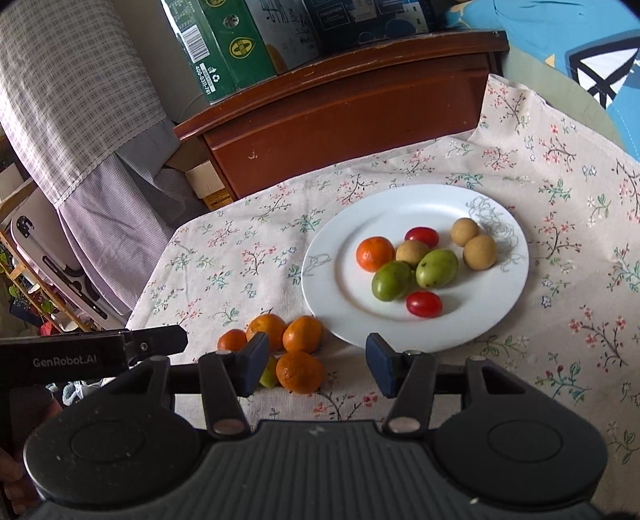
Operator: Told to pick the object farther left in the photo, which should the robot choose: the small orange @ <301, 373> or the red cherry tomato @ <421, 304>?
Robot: the small orange
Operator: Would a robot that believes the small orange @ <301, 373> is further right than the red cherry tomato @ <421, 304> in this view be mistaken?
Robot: yes
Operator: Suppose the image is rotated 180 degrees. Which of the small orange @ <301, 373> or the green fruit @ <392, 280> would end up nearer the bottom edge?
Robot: the green fruit
